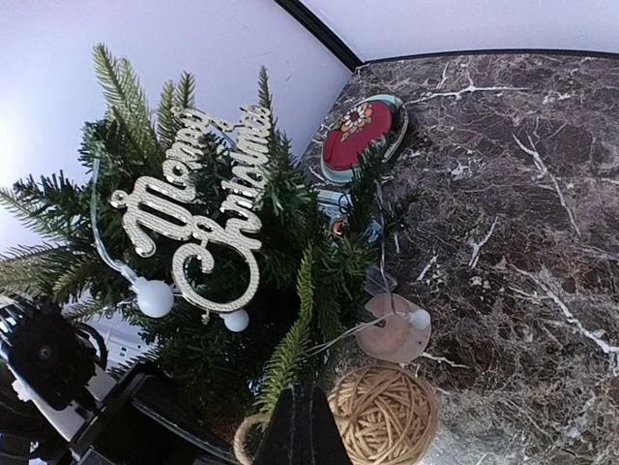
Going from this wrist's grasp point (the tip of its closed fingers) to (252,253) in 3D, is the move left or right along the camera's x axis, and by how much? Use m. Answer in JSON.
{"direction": "left", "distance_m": 0.022}

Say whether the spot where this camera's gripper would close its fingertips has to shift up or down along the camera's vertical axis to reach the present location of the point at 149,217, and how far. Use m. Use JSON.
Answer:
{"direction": "up", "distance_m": 0.059}

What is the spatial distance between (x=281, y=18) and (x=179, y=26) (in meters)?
0.244

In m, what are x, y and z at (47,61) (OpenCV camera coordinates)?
(-0.484, -0.328, 0.446)

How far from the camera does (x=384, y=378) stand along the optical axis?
5.24 inches

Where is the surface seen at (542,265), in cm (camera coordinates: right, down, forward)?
(25.7, 3.5, 28.7)

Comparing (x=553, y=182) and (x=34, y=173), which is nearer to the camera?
(x=553, y=182)

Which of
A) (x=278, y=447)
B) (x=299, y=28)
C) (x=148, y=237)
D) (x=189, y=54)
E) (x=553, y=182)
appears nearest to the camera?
(x=278, y=447)

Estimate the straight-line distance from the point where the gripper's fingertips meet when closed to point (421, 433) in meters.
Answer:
0.063

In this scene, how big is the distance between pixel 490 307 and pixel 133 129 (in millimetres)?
364

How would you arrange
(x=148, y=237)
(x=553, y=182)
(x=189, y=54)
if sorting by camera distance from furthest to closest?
(x=189, y=54), (x=553, y=182), (x=148, y=237)

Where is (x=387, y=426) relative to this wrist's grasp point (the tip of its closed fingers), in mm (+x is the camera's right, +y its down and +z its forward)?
(35, 26, 22)

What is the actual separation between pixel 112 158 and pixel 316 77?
28.38 inches

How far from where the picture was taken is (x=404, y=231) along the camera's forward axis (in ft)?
1.473

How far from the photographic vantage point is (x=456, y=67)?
495mm

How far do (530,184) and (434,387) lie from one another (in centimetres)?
26.3

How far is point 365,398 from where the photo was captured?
126 millimetres

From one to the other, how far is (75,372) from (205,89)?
63.2 centimetres

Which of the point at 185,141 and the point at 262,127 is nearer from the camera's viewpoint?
the point at 185,141

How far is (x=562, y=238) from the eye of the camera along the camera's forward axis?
27.9cm

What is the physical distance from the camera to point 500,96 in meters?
0.405

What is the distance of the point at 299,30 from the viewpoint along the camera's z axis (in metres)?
0.698

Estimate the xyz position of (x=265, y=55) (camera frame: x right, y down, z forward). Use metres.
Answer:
(-0.080, -0.403, 0.680)

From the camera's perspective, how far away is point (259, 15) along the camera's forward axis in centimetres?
64.1

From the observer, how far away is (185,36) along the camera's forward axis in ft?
1.897

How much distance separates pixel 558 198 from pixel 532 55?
262 millimetres

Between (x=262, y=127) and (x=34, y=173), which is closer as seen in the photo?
(x=262, y=127)
